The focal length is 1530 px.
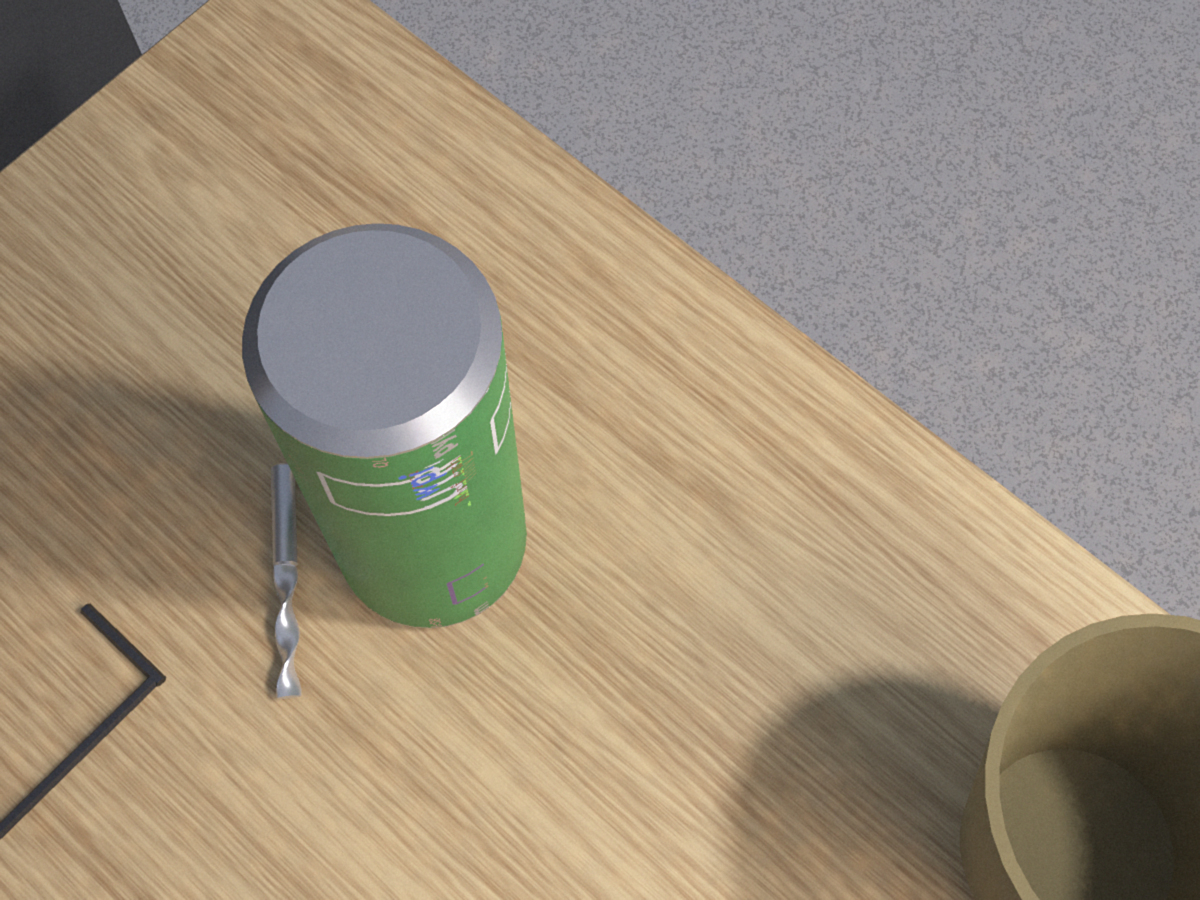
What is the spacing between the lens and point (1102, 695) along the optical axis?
376 millimetres

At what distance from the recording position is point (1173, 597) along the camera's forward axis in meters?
1.197

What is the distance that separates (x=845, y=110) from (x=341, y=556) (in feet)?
3.526

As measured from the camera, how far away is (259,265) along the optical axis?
0.466 metres

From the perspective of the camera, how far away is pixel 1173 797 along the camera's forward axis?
395 millimetres

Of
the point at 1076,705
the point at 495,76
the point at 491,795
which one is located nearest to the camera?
the point at 1076,705

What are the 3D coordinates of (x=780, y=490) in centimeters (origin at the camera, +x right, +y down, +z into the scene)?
(5.2, 1.2, 44.0)

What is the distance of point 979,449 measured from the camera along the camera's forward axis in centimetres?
124.3

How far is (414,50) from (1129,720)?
0.298 meters

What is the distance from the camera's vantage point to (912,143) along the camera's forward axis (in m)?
1.353

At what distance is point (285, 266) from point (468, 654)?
0.144 m

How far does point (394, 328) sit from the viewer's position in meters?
0.309

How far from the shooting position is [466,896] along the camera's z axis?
39.7cm

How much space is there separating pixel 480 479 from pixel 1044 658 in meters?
0.131

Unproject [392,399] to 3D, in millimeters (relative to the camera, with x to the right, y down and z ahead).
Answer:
(-41, -10, 303)

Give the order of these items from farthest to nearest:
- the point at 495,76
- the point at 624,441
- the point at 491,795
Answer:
the point at 495,76
the point at 624,441
the point at 491,795

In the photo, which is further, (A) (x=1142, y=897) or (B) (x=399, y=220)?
(B) (x=399, y=220)

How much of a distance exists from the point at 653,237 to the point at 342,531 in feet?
0.533

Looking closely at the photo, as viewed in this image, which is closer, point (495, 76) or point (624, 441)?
point (624, 441)

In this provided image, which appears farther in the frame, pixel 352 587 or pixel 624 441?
pixel 624 441

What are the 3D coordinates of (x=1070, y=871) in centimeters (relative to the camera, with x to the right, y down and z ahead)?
(12.1, 10.9, 39.6)

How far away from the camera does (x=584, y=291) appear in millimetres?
463

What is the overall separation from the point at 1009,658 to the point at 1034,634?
0.40 inches
